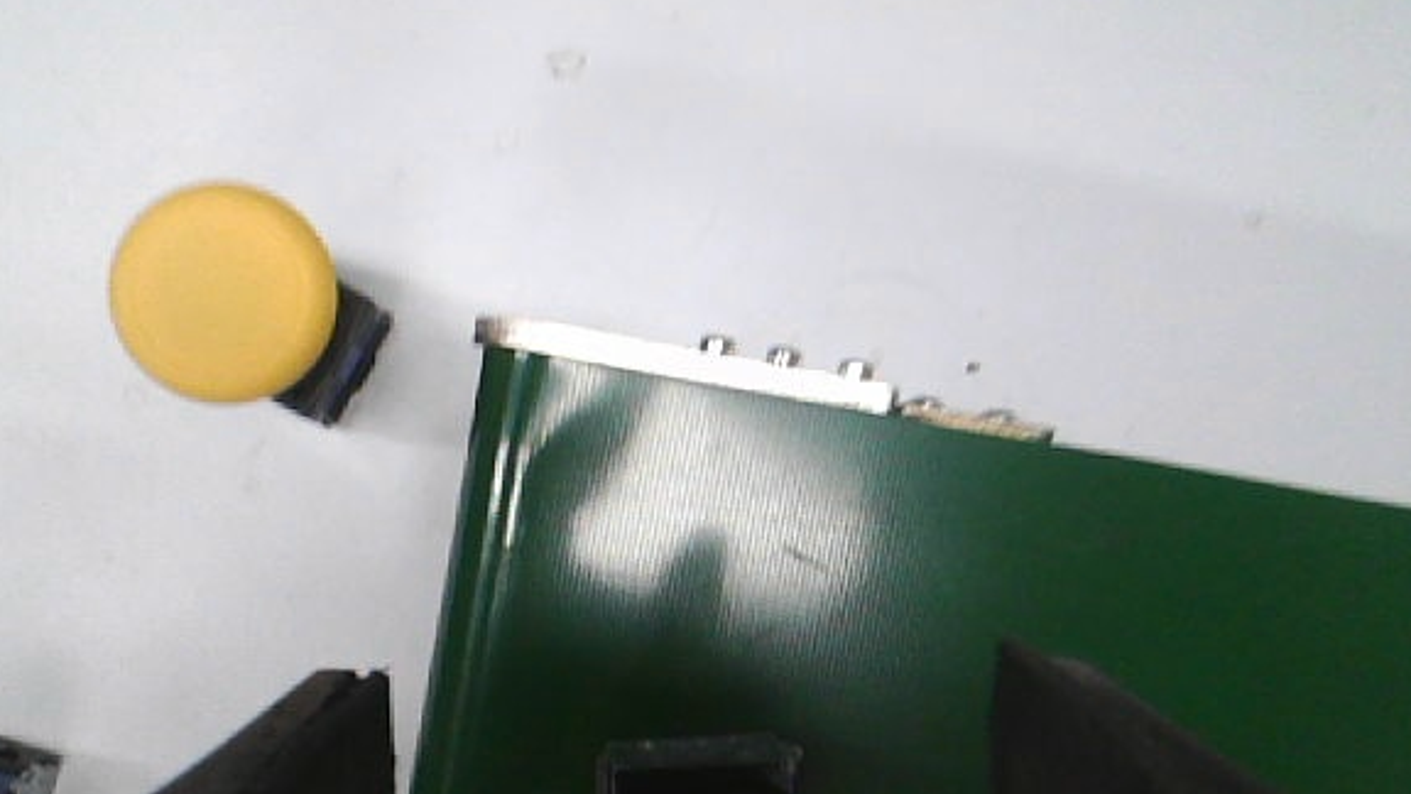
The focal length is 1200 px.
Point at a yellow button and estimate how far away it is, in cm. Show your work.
Location: (224, 273)
Endpoints: (111, 292), (336, 292)
Apparent size = 336 - 111 = 225 px
Actual size: about 3.8 cm
Depth = focal length * actual size / apparent size = 1200 * 3.8 / 225 = 20.3 cm
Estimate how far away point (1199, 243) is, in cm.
31.3
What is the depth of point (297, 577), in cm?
28.7
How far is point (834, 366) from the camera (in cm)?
30.2
